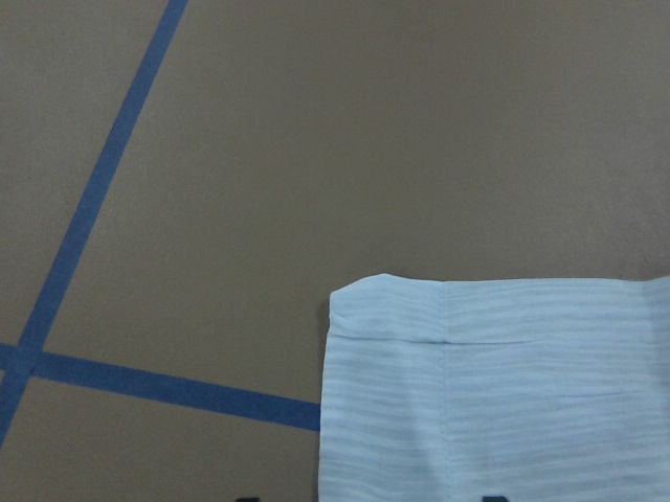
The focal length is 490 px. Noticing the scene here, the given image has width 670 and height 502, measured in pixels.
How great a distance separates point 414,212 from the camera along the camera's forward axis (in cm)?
22.1

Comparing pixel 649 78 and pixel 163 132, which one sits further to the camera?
pixel 649 78

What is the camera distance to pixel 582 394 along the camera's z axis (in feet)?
0.618

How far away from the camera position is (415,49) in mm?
260

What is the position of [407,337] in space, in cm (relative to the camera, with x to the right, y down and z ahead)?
(2.9, 3.3, 19.4)

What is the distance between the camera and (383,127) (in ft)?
0.785

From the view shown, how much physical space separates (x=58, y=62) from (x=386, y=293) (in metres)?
0.205

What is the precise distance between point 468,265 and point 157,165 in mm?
148

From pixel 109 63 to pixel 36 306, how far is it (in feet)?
0.427

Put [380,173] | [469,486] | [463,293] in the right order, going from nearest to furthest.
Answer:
[469,486], [463,293], [380,173]

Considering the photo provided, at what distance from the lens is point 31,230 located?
0.691ft

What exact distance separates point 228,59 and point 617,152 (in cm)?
20.1

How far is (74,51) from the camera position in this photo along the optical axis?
0.251 m

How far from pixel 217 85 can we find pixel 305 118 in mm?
49

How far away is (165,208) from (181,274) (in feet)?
0.109

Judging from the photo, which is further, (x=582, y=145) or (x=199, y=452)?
(x=582, y=145)

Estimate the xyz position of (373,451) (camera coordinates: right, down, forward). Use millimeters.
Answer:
(14, 72, 178)

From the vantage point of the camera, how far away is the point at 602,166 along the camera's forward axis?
23.5 cm

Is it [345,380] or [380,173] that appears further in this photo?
[380,173]

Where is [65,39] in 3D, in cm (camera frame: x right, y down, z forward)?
(-14.2, -11.3, 25.4)

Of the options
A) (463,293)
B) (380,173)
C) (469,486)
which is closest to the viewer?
(469,486)

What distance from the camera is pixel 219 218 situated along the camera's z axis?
8.52 inches

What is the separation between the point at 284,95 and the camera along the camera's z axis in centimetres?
24.5
